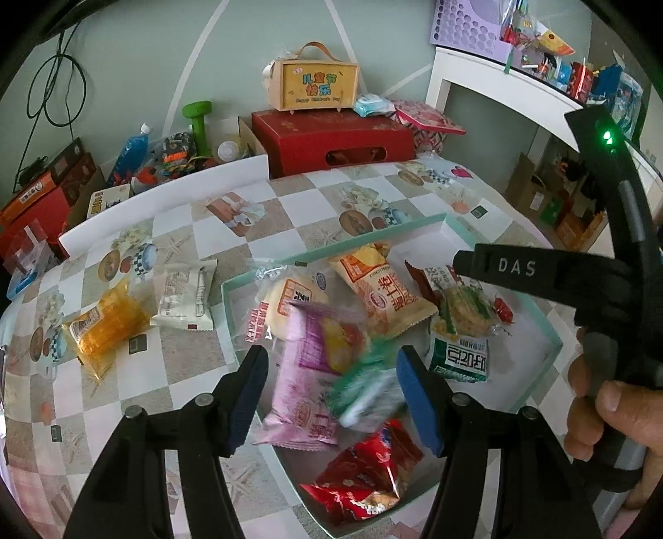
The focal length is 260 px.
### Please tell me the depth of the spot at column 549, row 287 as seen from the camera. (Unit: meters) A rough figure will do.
0.07 meters

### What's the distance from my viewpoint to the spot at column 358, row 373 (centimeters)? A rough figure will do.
16 centimeters

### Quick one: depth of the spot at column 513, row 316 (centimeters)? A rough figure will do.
25 centimeters

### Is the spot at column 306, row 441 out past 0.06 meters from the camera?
yes

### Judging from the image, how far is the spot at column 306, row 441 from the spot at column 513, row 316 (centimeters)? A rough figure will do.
26 centimeters

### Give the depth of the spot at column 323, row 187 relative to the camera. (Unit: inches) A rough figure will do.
14 inches

